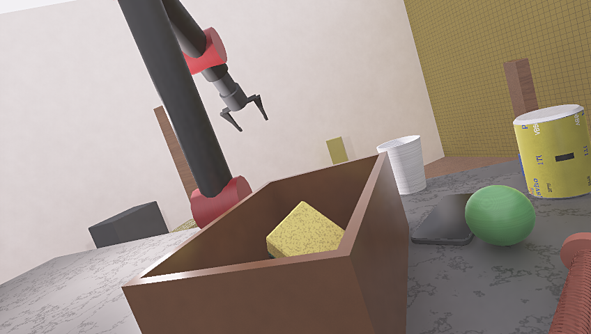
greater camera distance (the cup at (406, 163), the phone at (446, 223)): The cup.
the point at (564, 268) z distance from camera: 296 mm.
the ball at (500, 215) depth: 333 mm.
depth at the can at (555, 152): 400 mm.
